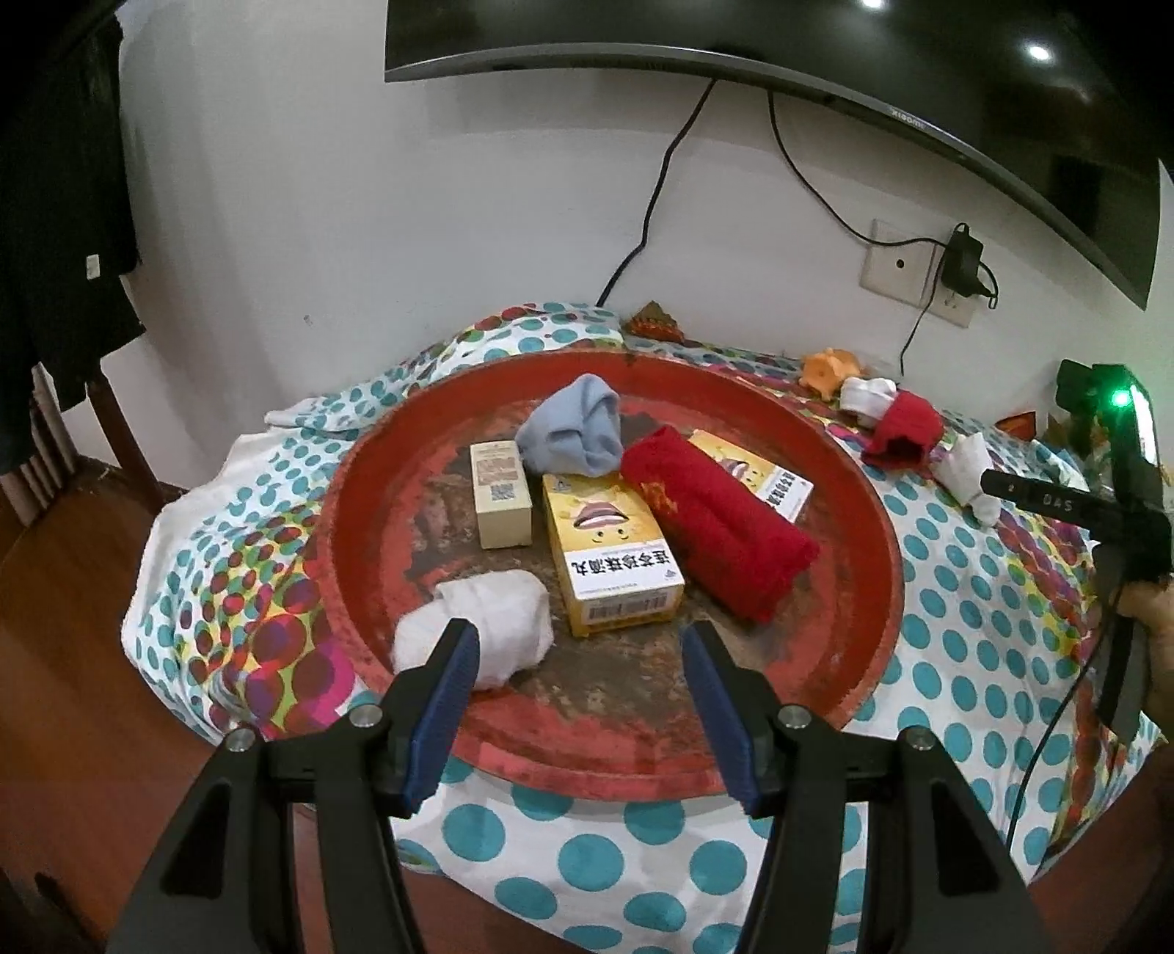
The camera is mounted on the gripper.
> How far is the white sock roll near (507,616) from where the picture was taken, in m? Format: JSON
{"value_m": 0.175}
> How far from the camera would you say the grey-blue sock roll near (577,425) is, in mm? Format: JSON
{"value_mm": 217}
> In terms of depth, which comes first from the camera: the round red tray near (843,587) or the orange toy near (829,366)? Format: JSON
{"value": "round red tray"}
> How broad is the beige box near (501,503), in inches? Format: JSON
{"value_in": 1.2}
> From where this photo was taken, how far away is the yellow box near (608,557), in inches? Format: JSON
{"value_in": 8.1}
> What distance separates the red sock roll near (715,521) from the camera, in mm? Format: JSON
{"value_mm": 214}
